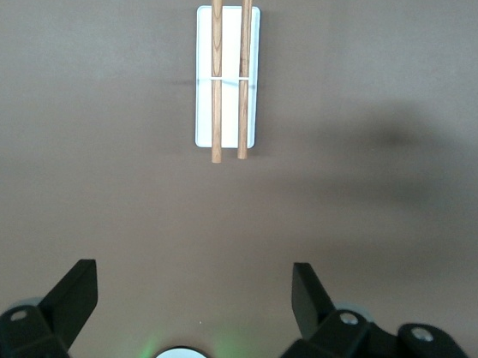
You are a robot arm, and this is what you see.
Distance of the rack located at <228, 75> from the gripper fingertips? -> 431 mm
